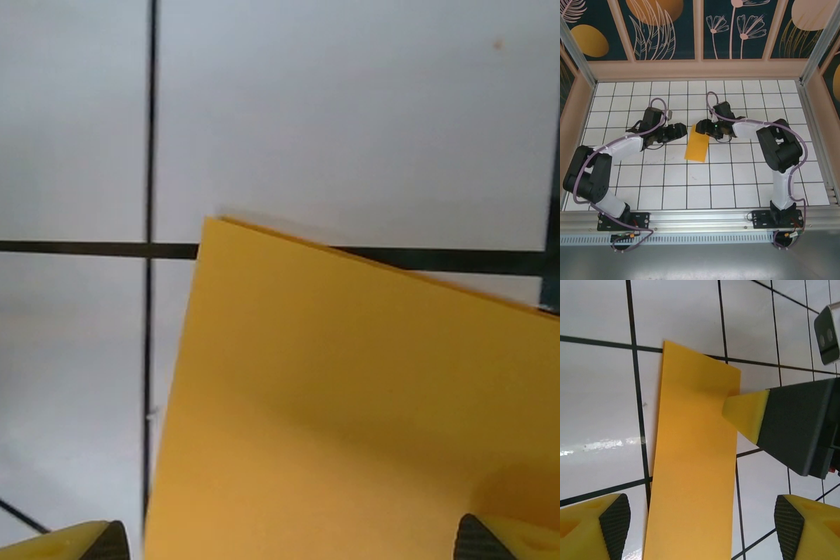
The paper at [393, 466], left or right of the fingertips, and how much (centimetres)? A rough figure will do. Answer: 2 centimeters to the right.
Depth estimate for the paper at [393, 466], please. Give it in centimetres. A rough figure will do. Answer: 11 centimeters.
